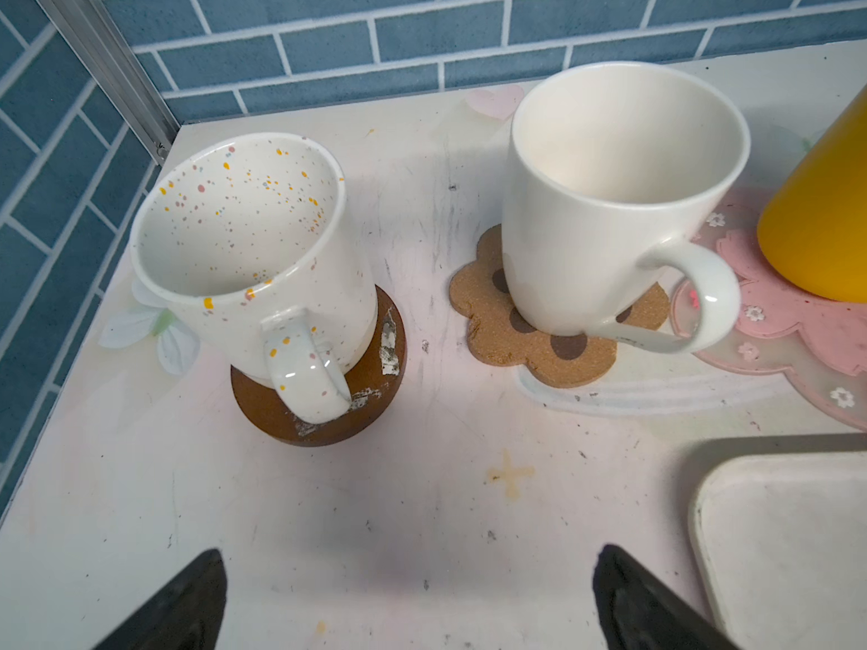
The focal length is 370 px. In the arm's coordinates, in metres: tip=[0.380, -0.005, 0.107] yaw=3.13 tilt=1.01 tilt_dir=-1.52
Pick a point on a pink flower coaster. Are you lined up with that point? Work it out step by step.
Pink flower coaster: at (825, 350)
Going straight down, the gripper lands at: (431, 560)
Gap right in the image ≈ 0.217 m
Gap up in the image ≈ 0.092 m
Image right, in the arm's axes = (cos(yaw), sin(yaw)) = (cos(3.13), sin(3.13)) = (-1.000, 0.012)
Image up, in the arm's axes = (-sin(yaw), cos(yaw)) = (-0.012, -1.000)
Move = gap right × image right + gap up × image up = 0.217 × (-1.000, 0.012) + 0.092 × (-0.012, -1.000) = (-0.218, -0.089) m
New position = tip + move = (0.380, -0.005) + (-0.218, -0.089) = (0.162, -0.094) m
Length of the move = √((-0.218)² + (-0.089)²) = 0.235 m
Lined up (within 0.02 m)? 0.235 ≥ 0.02, so no
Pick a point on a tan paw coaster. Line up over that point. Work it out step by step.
Tan paw coaster: at (523, 340)
Going straight down, the gripper lands at: (431, 560)
Gap right in the image ≈ 0.058 m
Gap up in the image ≈ 0.106 m
Image right, in the arm's axes = (cos(yaw), sin(yaw)) = (cos(3.13), sin(3.13)) = (-1.000, 0.012)
Image up, in the arm's axes = (-sin(yaw), cos(yaw)) = (-0.012, -1.000)
Move = gap right × image right + gap up × image up = 0.058 × (-1.000, 0.012) + 0.106 × (-0.012, -1.000) = (-0.059, -0.105) m
New position = tip + move = (0.380, -0.005) + (-0.059, -0.105) = (0.321, -0.110) m
Length of the move = √((-0.059)² + (-0.105)²) = 0.120 m
Lined up already (within 0.02 m)? 0.120 ≥ 0.02, so no
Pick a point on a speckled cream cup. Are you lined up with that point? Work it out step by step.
Speckled cream cup: at (246, 236)
Going straight down, the gripper lands at: (431, 560)
Gap right in the image ≈ -0.092 m
Gap up in the image ≈ 0.141 m
Image right, in the arm's axes = (cos(yaw), sin(yaw)) = (cos(3.13), sin(3.13)) = (-1.000, 0.012)
Image up, in the arm's axes = (-sin(yaw), cos(yaw)) = (-0.012, -1.000)
Move = gap right × image right + gap up × image up = -0.092 × (-1.000, 0.012) + 0.141 × (-0.012, -1.000) = (0.090, -0.142) m
New position = tip + move = (0.380, -0.005) + (0.090, -0.142) = (0.470, -0.147) m
Length of the move = √(0.090² + (-0.142)²) = 0.168 m
Lined up (within 0.02 m)? 0.168 ≥ 0.02, so no
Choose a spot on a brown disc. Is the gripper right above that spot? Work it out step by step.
Brown disc: at (378, 374)
Going straight down, the gripper lands at: (431, 560)
Gap right in the image ≈ -0.027 m
Gap up in the image ≈ 0.086 m
Image right, in the arm's axes = (cos(yaw), sin(yaw)) = (cos(3.13), sin(3.13)) = (-1.000, 0.012)
Image up, in the arm's axes = (-sin(yaw), cos(yaw)) = (-0.012, -1.000)
Move = gap right × image right + gap up × image up = -0.027 × (-1.000, 0.012) + 0.086 × (-0.012, -1.000) = (0.026, -0.086) m
New position = tip + move = (0.380, -0.005) + (0.026, -0.086) = (0.406, -0.091) m
Length of the move = √(0.026² + (-0.086)²) = 0.090 m
Lined up (within 0.02 m)? 0.090 ≥ 0.02, so no
